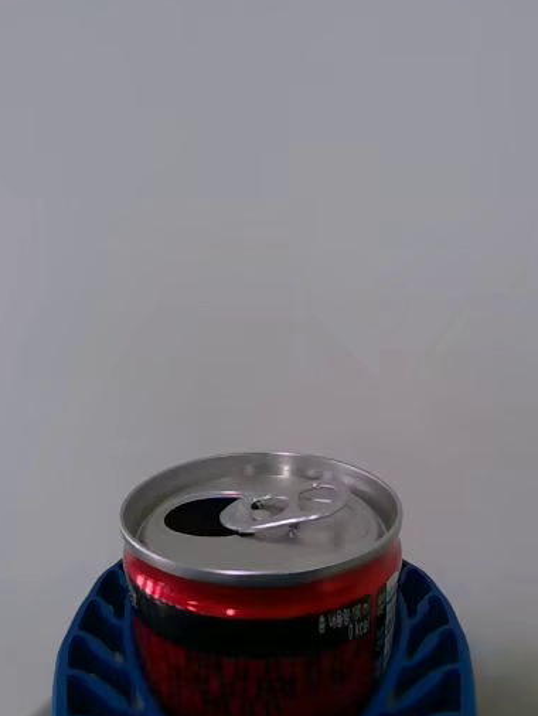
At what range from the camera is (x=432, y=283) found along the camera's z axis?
230mm

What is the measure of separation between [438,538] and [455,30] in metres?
0.21

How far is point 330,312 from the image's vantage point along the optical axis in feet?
0.79

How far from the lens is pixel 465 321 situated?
0.753 ft

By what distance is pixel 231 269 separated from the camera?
0.815 ft

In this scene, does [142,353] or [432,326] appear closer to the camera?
[432,326]

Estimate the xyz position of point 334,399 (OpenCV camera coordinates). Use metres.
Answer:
(0.029, 0.019, 0.248)

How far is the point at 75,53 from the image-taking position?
249 mm

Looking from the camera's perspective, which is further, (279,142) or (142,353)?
(142,353)

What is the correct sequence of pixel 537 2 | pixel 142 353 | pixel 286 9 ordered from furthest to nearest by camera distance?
pixel 142 353
pixel 286 9
pixel 537 2

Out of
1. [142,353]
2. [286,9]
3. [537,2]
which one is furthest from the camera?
[142,353]

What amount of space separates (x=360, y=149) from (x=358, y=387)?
99mm

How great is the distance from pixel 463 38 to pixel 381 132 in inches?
1.69

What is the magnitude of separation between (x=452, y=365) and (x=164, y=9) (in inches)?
7.55

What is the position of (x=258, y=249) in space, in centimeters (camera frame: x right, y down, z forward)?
(-0.5, -4.7, 24.4)

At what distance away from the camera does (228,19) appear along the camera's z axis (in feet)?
0.76

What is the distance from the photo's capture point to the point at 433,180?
0.734ft

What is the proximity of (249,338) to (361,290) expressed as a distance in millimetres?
54

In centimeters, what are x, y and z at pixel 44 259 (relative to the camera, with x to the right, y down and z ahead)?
(-11.2, -4.9, 27.7)

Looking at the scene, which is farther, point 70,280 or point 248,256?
point 70,280

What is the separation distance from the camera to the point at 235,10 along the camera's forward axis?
0.753ft

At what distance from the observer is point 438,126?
0.22 m

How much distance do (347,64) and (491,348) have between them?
5.04 inches
